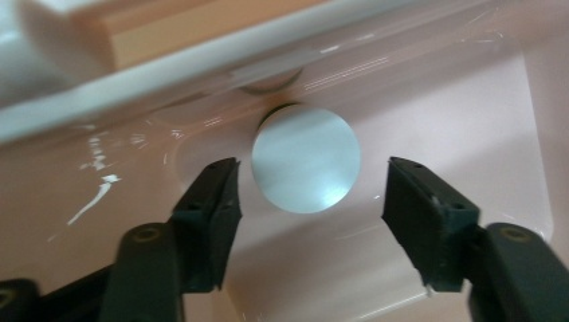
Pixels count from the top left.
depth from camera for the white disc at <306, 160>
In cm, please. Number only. 10.6
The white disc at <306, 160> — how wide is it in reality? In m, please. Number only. 0.040
